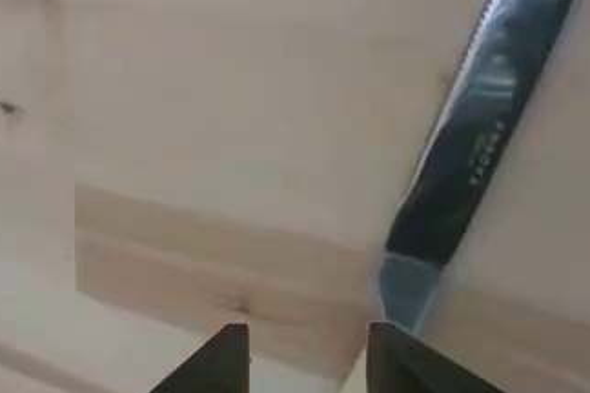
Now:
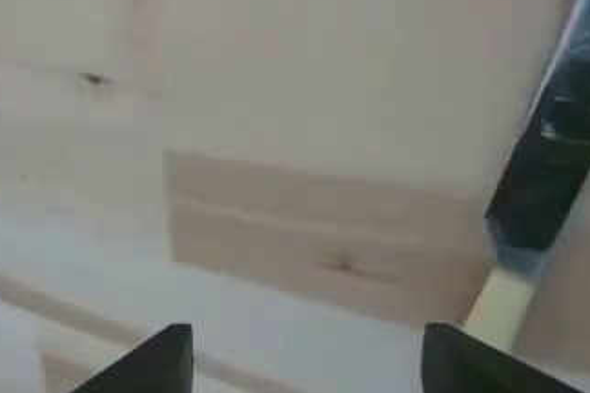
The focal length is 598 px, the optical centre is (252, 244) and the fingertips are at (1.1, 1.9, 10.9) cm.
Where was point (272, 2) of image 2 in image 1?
[182, 50]
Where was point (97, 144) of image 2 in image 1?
[6, 171]
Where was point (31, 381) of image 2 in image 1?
out of view
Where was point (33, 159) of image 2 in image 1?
out of view
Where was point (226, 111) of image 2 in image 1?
[134, 150]
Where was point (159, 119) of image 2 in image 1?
[69, 152]
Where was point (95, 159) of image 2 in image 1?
[3, 185]
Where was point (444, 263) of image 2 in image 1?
[334, 311]
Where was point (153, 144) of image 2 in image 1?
[62, 176]
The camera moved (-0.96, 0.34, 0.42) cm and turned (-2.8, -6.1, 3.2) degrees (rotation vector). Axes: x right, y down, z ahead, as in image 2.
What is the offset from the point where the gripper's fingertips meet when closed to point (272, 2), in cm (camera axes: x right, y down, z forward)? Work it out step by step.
Match in image 1: (182, 50)
Lens distortion: small
Without the rotation = (182, 50) rotated by (2.8, 6.1, -3.2) degrees = (234, 21)
Shift in x = 234 - 272 = -38 px
Pixels from centre = 234 - 252 = -18 px
Depth = (focal length * move right - pixels from centre * move ahead) / shift = (598 * (-0.96) - (-18) * 0.42) / (-38) = (-574.08 - (-7.56)) / (-38) = -566.52 / (-38) = 14.9 cm
Right of the camera = (x - centre x) * depth / focal length = (272 - 252) * 14.9 / 598 = 0.5 cm
Down from the camera = (y - centre y) * depth / focal length = (2 - 244) * 14.9 / 598 = -6.0 cm
From the fingertips = (right, down, depth) - fingertips = (0.5, -6.0, 14.9) - (1.1, 1.9, 10.9) = (-0.6, -7.9, 4.0) cm
Between the fingers? no
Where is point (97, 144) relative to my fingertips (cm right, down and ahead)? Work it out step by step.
Match in image 1: (6, 171)
Lens distortion: small, but the point shifts too little to triangulate reliably
Estimated depth: about 19.1 cm
Right of the camera = (x - centre x) * depth / focal length = (97 - 252) * 19.1 / 598 = -5.0 cm
Down from the camera = (y - centre y) * depth / focal length = (144 - 244) * 19.1 / 598 = -3.2 cm
From the fingertips = (right, down, depth) - fingertips = (-5.0, -3.2, 19.1) - (1.1, 1.9, 10.9) = (-6.1, -5.1, 8.2) cm
Between the fingers? no
